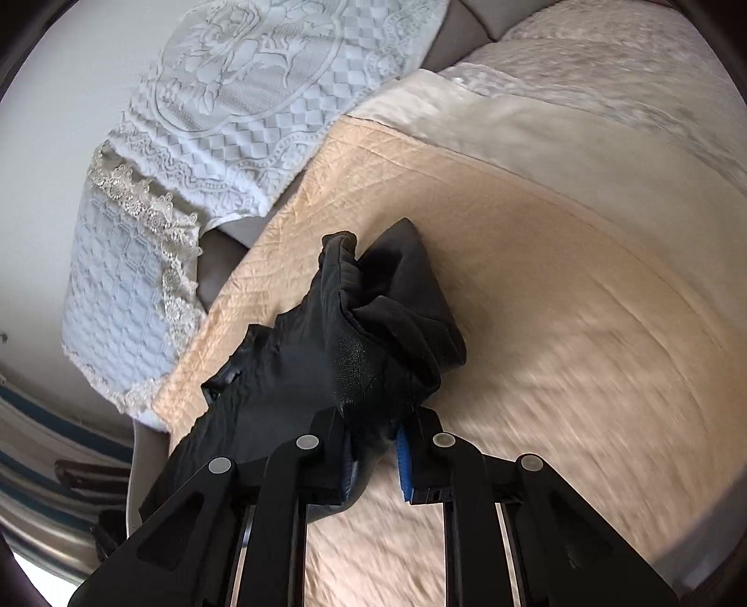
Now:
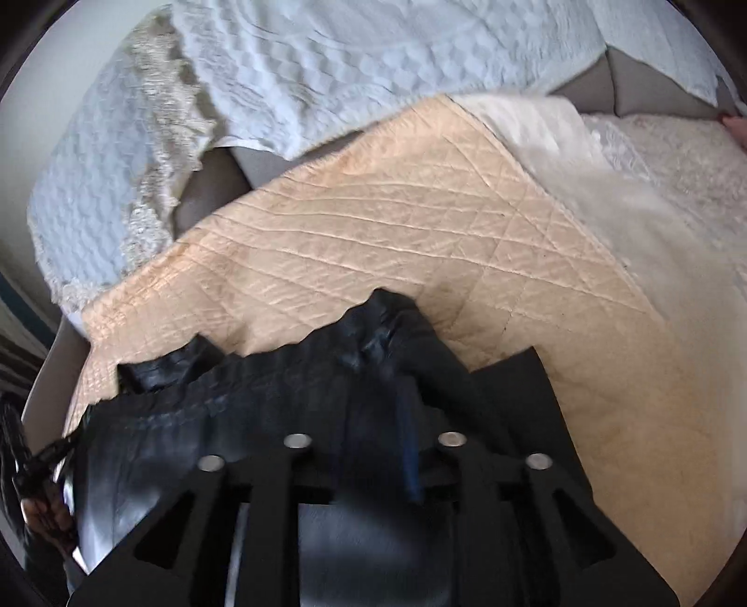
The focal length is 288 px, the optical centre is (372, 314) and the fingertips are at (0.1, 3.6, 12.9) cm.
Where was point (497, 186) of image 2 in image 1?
[404, 161]
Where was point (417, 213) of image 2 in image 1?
[360, 209]
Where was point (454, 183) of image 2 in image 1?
[375, 176]
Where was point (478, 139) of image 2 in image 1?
[379, 136]
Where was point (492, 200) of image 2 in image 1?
[403, 174]
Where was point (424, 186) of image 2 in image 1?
[359, 188]
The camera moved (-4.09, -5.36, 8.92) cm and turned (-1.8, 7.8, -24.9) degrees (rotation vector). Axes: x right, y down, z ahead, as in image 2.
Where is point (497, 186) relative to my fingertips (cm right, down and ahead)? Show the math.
Same point in image 1: (404, 161)
Lens distortion: too large to triangulate
Depth ≈ 22.2 cm
Right of the camera ≈ 11.3 cm
Down from the camera ≈ -11.5 cm
Offset = (right, down, depth) - fingertips = (11.3, -11.5, 22.2) - (0.1, 3.6, 12.9) = (11.2, -15.1, 9.3) cm
Between the fingers? no
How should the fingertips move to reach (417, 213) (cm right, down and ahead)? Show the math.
Same point in image 1: (360, 209)
Lens distortion: small
Corrected for the turn = (360, 209) rotated by (1.8, -7.8, 24.9) degrees = (370, 195)
Parallax in x = 370 - 417 = -47 px
Pixels from centre = 370 - 372 = -2 px
Depth = (focal length · move right - pixels from centre · move ahead) / parallax = (288 · (-4.09) - (-2) · 8.92) / (-47) = (-1177.92 - (-17.84)) / (-47) = -1160.08 / (-47) = 24.7 cm
Right of the camera ≈ 4.0 cm
Down from the camera ≈ -9.2 cm
Offset = (right, down, depth) - fingertips = (4.0, -9.2, 24.7) - (0.1, 3.6, 12.9) = (3.9, -12.8, 11.8) cm
Between the fingers? no
